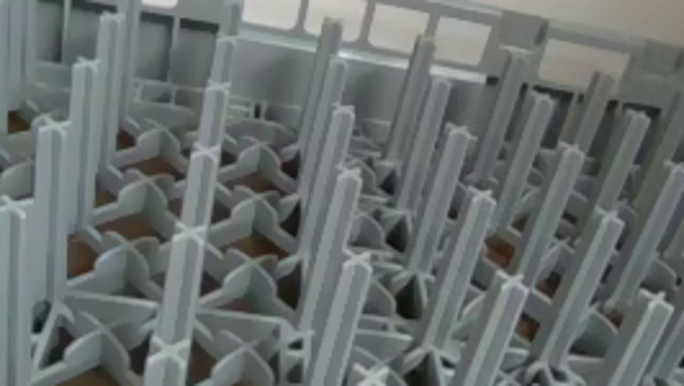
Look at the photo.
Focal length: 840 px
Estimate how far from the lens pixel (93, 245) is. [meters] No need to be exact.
0.38
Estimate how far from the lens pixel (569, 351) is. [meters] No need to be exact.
0.39
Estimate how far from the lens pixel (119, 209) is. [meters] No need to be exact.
0.40
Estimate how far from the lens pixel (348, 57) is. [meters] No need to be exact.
0.51
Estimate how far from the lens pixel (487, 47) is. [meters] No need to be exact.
0.52
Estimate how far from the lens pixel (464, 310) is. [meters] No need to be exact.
0.38
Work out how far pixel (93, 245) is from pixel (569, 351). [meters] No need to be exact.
0.22
